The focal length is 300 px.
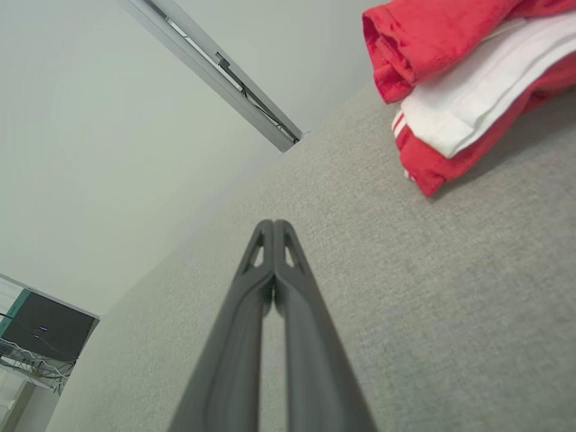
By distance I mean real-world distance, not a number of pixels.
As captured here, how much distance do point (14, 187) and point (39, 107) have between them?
26.2 cm

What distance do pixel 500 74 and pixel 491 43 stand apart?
0.021m

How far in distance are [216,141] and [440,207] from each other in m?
0.622

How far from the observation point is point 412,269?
16.7 centimetres

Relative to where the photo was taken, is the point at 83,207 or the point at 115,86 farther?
the point at 83,207

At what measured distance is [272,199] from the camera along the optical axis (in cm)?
34.2

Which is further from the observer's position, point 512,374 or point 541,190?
point 541,190

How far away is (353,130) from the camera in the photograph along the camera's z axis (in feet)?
1.003

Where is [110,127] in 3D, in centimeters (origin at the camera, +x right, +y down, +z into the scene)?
(-41.9, -21.0, 67.5)

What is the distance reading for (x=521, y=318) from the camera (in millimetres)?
123

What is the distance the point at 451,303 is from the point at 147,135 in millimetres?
727

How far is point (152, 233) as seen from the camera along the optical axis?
2.835 feet

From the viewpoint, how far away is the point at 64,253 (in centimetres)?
88.8

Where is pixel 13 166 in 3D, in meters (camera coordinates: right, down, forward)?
(-0.708, -0.128, 0.713)

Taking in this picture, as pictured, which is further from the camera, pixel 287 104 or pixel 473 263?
pixel 287 104

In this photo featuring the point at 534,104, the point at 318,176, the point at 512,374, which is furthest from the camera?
the point at 318,176

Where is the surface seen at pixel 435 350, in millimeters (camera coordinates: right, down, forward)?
(68, 62, 138)

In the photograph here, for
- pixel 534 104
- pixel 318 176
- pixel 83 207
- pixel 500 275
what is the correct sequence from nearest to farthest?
pixel 500 275 → pixel 534 104 → pixel 318 176 → pixel 83 207

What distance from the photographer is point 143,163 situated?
28.82 inches

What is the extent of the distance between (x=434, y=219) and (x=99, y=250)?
98.5cm

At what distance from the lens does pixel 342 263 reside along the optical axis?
0.203 m

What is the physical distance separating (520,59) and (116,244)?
3.248ft

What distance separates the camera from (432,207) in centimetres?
18.0
